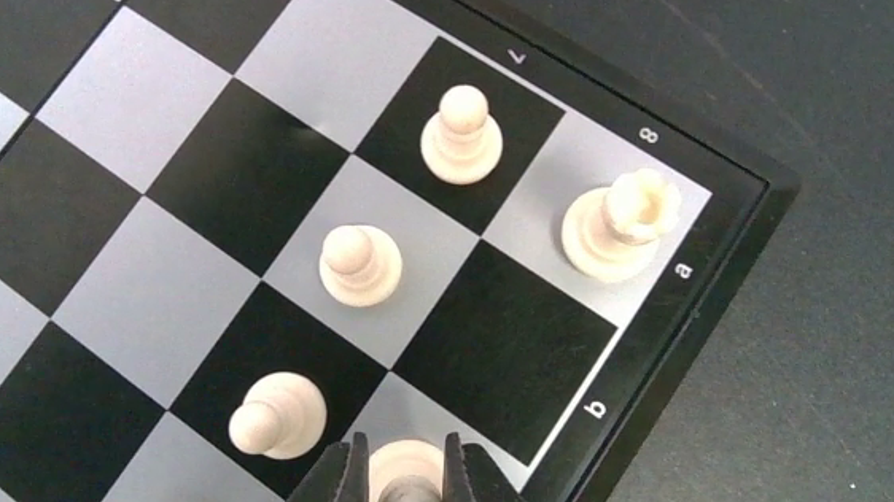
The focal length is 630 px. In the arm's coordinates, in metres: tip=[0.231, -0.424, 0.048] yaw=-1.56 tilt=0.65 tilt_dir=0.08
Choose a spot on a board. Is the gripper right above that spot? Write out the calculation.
Board: pixel (166, 78)
Going straight down, the gripper lands at: (407, 476)
Gap right in the picture ≈ -0.054 m
Gap up in the picture ≈ 0.079 m
Picture right, in the arm's axes = (cos(yaw), sin(yaw)) = (cos(-1.56), sin(-1.56)) = (0.011, -1.000)
Picture up, in the arm's axes = (-sin(yaw), cos(yaw)) = (1.000, 0.011)
Move = gap right × picture right + gap up × picture up = -0.054 × (0.011, -1.000) + 0.079 × (1.000, 0.011) = (0.078, 0.055) m
Target = tip + move = (0.231, -0.424) + (0.078, 0.055) = (0.309, -0.369) m
Length of the move = √(0.078² + 0.055²) = 0.095 m
Lined up (within 0.02 m)? 0.095 ≥ 0.02, so no
